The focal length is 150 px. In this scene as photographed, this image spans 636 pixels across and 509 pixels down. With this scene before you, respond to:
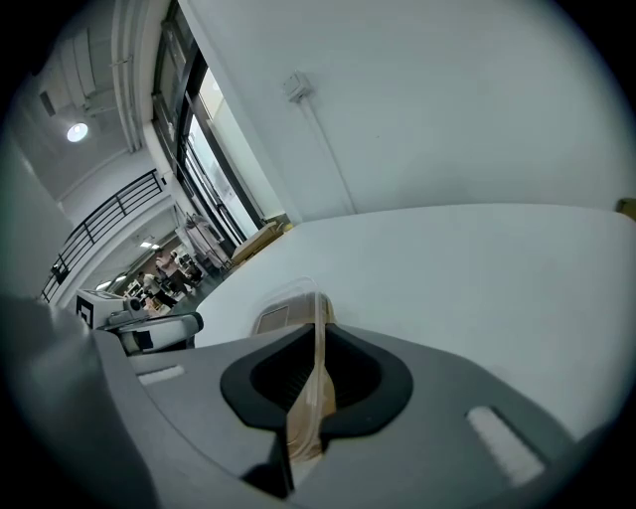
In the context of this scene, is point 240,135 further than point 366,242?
Yes

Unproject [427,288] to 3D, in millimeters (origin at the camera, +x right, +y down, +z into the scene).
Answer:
(155, 54, 183)

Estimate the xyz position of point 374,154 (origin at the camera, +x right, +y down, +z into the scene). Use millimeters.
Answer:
(169, -296, 395)

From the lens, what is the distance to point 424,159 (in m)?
0.32

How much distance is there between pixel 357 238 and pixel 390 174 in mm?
236

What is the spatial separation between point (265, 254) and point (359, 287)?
449mm

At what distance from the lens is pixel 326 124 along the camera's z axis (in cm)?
40.6

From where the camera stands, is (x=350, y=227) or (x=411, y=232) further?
(x=350, y=227)

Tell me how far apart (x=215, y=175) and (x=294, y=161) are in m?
1.68

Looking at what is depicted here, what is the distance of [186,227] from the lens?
7.021ft

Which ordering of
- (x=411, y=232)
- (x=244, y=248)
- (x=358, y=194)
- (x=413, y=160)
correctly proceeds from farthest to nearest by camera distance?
(x=244, y=248) → (x=358, y=194) → (x=413, y=160) → (x=411, y=232)

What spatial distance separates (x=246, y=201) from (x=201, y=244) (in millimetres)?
1631

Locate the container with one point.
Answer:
(289,317)

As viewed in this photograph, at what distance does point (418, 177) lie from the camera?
1.186 feet

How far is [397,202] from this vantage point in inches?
17.60

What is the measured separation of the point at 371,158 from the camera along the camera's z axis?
0.41 metres

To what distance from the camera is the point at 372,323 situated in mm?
184

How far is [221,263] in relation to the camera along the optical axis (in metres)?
2.89
